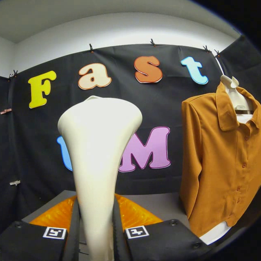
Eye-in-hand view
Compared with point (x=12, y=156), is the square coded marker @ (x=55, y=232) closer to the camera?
Yep
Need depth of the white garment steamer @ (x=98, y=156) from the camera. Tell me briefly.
The depth of the white garment steamer @ (x=98, y=156) is 0.113m.
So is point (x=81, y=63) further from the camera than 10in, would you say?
Yep
